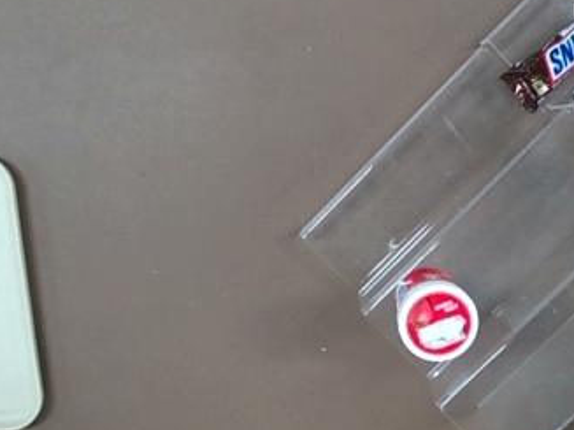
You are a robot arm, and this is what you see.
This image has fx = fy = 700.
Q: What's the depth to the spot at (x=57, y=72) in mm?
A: about 639 millimetres
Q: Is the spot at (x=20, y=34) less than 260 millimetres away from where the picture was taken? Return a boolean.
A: false
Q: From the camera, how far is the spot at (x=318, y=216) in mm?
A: about 620 millimetres
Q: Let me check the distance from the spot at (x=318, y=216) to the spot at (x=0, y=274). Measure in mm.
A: about 291 millimetres
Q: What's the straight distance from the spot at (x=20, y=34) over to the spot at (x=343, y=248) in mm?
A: about 333 millimetres
